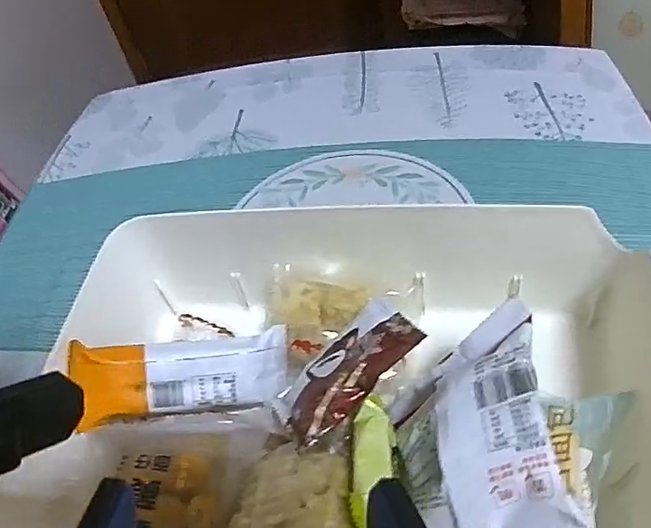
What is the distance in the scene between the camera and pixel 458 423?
211mm

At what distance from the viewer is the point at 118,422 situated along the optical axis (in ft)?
0.94

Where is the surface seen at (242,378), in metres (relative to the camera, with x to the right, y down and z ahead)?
(-0.046, 0.064, 0.303)

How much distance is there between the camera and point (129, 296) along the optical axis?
34.5cm

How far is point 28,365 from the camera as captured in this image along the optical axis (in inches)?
15.13

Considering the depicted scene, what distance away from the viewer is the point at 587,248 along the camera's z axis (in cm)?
28.8

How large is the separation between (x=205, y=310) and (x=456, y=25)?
1.05m

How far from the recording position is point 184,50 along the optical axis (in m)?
1.69

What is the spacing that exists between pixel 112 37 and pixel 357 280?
64.67 inches

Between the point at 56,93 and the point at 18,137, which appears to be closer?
the point at 18,137

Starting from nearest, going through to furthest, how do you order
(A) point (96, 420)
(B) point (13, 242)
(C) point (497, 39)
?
(A) point (96, 420) < (B) point (13, 242) < (C) point (497, 39)

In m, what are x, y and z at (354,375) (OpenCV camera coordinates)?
(0.014, 0.051, 0.251)

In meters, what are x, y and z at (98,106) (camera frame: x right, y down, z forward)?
(-0.290, -0.217, 0.667)

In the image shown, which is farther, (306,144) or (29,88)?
(29,88)

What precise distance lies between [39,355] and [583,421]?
1.254 feet

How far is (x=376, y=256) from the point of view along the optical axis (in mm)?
319

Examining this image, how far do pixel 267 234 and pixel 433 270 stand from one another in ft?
0.32

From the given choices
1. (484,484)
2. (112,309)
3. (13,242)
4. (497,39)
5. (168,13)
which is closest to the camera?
(484,484)

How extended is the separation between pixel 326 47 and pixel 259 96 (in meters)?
1.17

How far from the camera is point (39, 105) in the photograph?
1293 mm

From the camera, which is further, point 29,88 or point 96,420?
point 29,88

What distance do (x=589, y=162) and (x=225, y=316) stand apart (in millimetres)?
325

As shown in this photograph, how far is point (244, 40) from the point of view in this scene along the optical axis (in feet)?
5.40
